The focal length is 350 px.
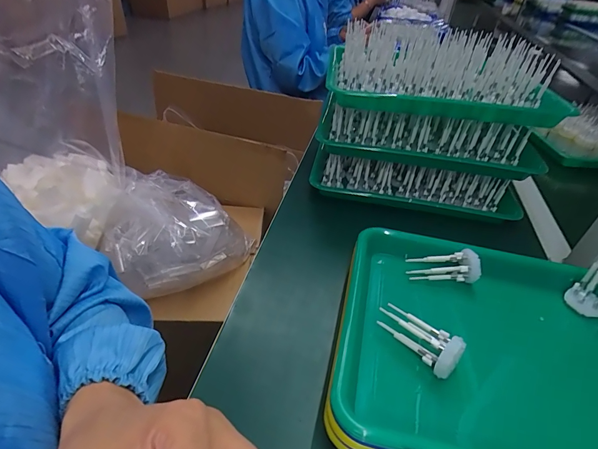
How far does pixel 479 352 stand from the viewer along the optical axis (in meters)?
0.41

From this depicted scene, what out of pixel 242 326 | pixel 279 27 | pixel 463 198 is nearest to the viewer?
pixel 242 326

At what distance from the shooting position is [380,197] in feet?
1.81

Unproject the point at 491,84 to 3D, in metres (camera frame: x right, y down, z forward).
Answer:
(0.266, -0.194, 0.488)

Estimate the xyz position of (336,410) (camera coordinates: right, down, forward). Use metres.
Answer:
(0.028, 0.138, 0.261)

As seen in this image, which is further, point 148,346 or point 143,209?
point 143,209

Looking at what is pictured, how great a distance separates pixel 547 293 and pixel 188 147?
2.524 feet

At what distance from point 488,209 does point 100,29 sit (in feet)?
2.10

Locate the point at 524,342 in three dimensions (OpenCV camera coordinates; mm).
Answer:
(256, 134, 399)

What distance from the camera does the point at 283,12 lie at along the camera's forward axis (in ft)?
3.50

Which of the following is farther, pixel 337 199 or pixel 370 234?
pixel 337 199

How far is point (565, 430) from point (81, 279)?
1.796 ft

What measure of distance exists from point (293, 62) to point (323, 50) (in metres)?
0.17

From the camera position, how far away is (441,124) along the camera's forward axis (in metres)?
0.56

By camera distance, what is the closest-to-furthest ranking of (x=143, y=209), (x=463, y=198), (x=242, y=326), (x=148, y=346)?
1. (x=148, y=346)
2. (x=242, y=326)
3. (x=463, y=198)
4. (x=143, y=209)

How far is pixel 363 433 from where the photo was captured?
247 mm

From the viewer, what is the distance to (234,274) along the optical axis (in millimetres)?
732

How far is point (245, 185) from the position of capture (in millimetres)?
859

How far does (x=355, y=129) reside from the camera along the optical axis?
2.046 ft

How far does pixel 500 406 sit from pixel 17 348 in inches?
19.17

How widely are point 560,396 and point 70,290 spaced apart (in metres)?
0.53

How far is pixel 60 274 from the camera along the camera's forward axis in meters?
0.31
